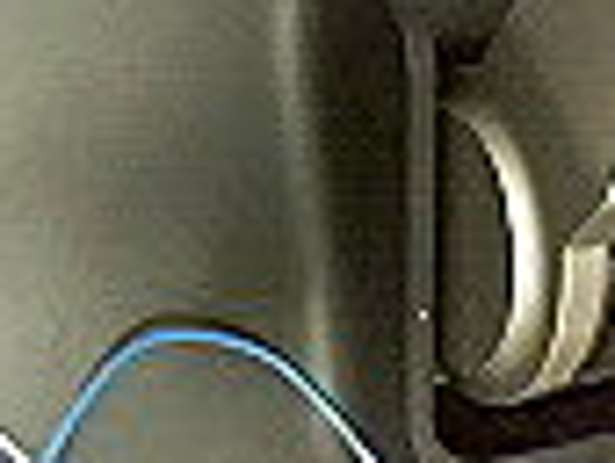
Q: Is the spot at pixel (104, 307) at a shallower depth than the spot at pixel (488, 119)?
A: no
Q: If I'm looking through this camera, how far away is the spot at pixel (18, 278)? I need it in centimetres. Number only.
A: 23.7
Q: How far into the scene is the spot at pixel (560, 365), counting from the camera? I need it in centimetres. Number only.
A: 20.0
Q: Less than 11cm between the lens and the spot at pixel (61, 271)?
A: no
